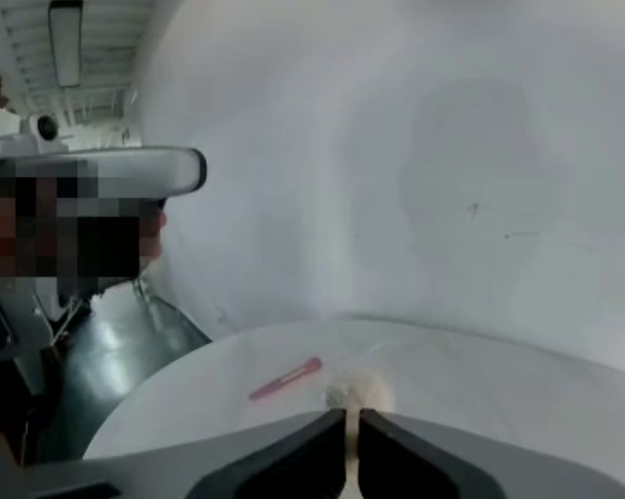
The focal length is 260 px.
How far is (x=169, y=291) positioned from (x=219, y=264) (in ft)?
5.273

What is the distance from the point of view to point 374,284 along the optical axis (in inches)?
21.05

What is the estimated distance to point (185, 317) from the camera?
227.3 cm

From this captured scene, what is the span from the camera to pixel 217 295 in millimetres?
1346

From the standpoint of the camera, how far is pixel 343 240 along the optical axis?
574 millimetres

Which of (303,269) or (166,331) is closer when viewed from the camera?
(303,269)

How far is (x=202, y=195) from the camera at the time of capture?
1164 millimetres

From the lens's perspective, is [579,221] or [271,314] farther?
[271,314]

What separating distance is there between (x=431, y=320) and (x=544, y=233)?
0.254m

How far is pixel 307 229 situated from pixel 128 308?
363.5 cm

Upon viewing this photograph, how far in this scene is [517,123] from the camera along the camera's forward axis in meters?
0.276

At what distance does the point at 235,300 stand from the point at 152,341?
6.430 ft

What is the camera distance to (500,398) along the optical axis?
25.0 cm

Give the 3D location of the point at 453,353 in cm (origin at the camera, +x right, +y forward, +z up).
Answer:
(22.0, 34.9, -16.1)

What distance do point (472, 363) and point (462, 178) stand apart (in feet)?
0.939

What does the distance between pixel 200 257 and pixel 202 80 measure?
2.777 feet

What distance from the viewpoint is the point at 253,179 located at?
31.49 inches

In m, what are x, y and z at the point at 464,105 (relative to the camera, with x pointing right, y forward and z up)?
(0.211, 0.326, 0.220)

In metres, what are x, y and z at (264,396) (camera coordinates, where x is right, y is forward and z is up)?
(-0.078, 0.353, -0.216)

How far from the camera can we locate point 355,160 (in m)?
0.501

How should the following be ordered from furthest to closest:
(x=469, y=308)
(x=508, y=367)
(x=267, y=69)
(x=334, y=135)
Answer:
(x=267, y=69)
(x=334, y=135)
(x=469, y=308)
(x=508, y=367)

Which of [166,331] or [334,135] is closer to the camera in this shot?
[334,135]

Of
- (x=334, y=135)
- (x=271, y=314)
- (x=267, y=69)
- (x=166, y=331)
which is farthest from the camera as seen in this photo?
(x=166, y=331)
